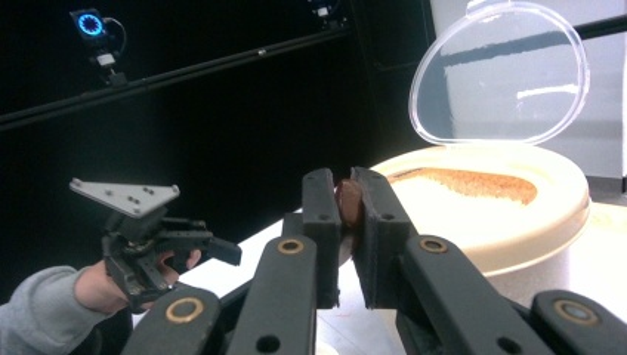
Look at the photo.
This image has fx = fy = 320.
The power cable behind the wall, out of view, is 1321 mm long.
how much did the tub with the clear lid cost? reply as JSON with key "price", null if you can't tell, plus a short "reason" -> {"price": null, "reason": "can't tell the cost from a photo"}
From where this photo was taken, how far away is pixel (133, 156)? -> Maybe 105.3 cm.
Is pixel (358, 65) farther from the camera than the container seen at (510, 222), or is it the other way around? -> Looks like pixel (358, 65).
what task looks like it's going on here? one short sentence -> It looks like someone is using hand-held grippers to scoop or handle the grainy contents of an open tub.
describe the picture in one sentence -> Dark gripper jaws pinch a brown object near an open pale tub with a clear lid, while a hand on the left holds another gripper against a dark background.
Can you tell how much farther the camera is from pixel (589, 230) than from the spot seen at (348, 203)? -> by 28.9 cm
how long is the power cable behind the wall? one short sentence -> The power cable behind the wall is 1321 mm long.
